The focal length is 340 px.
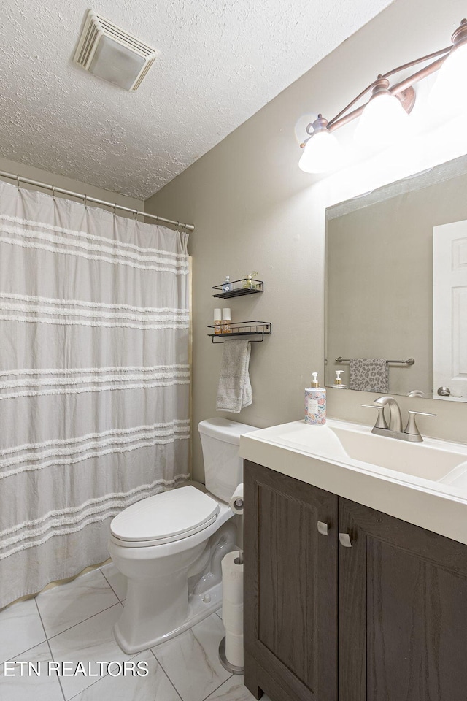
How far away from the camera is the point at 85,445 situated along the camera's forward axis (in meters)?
1.77

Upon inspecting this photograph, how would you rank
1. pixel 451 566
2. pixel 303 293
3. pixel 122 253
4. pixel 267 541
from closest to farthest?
pixel 451 566, pixel 267 541, pixel 303 293, pixel 122 253

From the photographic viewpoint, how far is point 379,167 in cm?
119

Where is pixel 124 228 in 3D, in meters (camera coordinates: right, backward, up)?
(-0.62, -1.90, 0.69)

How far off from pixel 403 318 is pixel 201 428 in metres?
1.08

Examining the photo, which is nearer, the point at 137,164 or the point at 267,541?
the point at 267,541

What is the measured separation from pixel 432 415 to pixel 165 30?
65.6 inches

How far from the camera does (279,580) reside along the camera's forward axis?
1.01 m

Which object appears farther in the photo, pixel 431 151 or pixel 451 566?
pixel 431 151

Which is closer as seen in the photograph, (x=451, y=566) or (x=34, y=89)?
(x=451, y=566)

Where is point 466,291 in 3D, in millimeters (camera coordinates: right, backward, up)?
(681, -982, 172)

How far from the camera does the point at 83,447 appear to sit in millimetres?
1759

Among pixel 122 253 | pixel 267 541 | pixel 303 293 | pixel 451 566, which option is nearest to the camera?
pixel 451 566

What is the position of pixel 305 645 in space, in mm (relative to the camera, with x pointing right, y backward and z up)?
(198, -928, -813)

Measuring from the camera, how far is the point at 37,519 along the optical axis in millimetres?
1616

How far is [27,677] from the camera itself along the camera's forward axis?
1197mm

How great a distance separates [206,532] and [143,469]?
71 centimetres

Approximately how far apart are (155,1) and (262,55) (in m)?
0.44

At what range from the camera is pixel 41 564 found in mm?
1620

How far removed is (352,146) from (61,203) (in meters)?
1.37

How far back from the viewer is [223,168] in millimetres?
1897

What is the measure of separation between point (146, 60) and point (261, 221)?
0.79m

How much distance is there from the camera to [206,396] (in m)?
2.05
